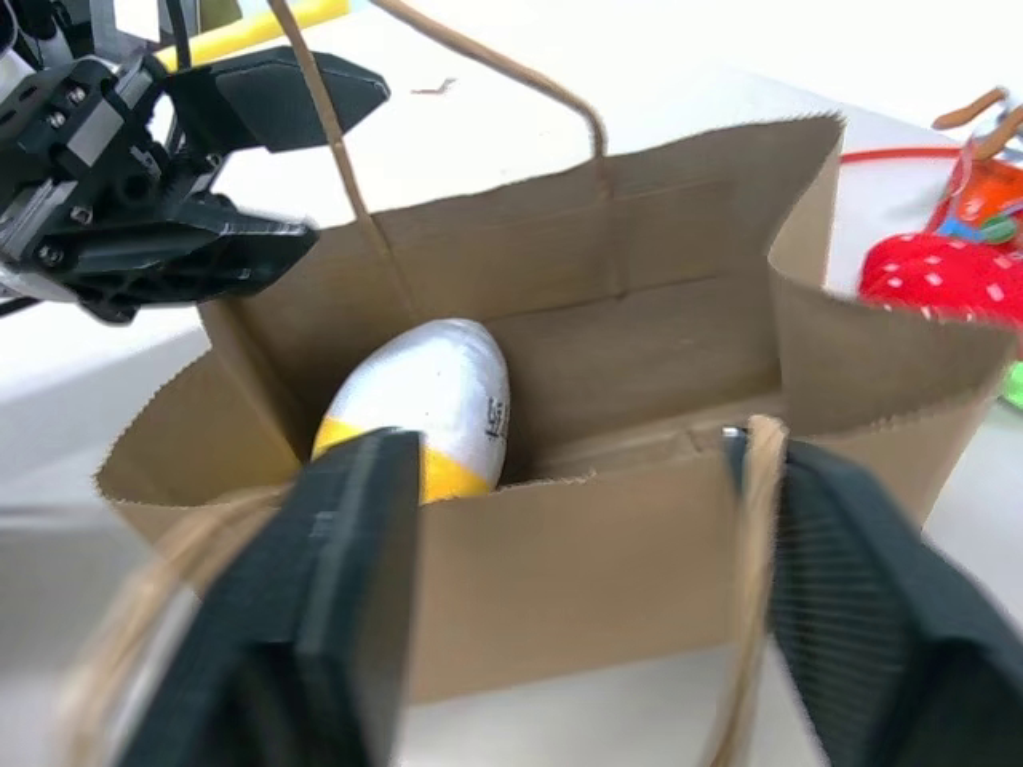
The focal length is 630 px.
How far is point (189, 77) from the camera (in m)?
0.198
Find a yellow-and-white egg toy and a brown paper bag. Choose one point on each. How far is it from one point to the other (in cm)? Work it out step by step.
Yellow-and-white egg toy: pixel (435, 382), depth ≈ 22.0 cm
Brown paper bag: pixel (644, 286), depth ≈ 25.9 cm
Gap across the image ≈ 9.1 cm
Depth gap = 25.9 - 22.0 = 3.9 cm
Total distance = √(gap across the image² + depth gap²) = √(9.1² + 3.9²) = 9.9 cm
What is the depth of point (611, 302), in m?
0.261
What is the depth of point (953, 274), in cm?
29.2
